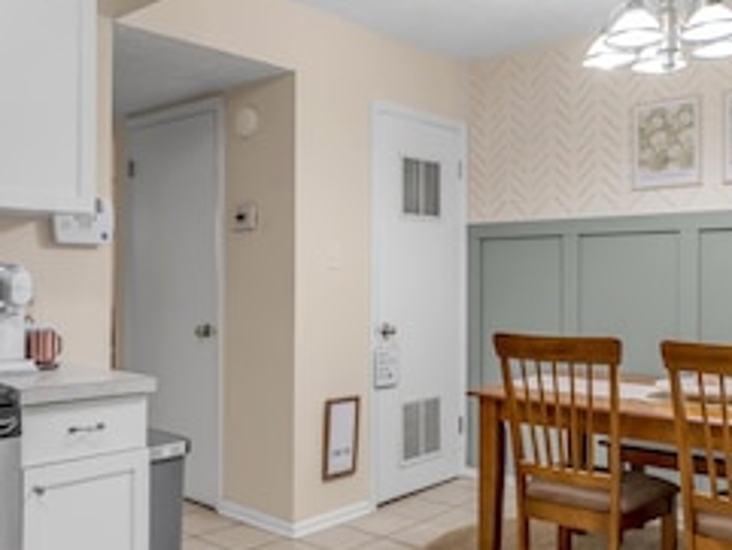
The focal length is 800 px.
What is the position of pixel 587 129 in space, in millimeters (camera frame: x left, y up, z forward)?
(-1200, 806, 4475)

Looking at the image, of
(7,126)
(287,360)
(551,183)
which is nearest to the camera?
(7,126)

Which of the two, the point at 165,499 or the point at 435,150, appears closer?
the point at 165,499

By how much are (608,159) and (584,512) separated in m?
2.21

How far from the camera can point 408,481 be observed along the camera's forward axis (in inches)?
180

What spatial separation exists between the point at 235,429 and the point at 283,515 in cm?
52

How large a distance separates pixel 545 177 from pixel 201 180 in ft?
6.38

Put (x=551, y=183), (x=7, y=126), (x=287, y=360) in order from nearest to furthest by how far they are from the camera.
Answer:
(x=7, y=126) → (x=287, y=360) → (x=551, y=183)

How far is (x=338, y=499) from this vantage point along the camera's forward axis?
4.09 meters

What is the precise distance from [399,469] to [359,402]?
55cm

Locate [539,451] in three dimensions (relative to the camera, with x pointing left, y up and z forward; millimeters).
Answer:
(-652, -673, 3136)

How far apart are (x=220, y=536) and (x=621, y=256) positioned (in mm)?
2504

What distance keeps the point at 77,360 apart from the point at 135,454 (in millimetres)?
581

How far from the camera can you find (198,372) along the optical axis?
14.0 feet

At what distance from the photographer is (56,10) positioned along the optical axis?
2.46 m

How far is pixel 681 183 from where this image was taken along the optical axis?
4.16 m

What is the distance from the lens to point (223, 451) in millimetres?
4169

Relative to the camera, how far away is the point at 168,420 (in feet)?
14.6

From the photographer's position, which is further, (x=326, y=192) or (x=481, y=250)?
(x=481, y=250)

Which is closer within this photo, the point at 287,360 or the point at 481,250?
the point at 287,360

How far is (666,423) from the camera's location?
2.76m

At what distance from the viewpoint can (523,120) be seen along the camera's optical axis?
15.5 feet

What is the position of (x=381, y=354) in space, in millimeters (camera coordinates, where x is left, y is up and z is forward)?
(-65, -421, 4338)
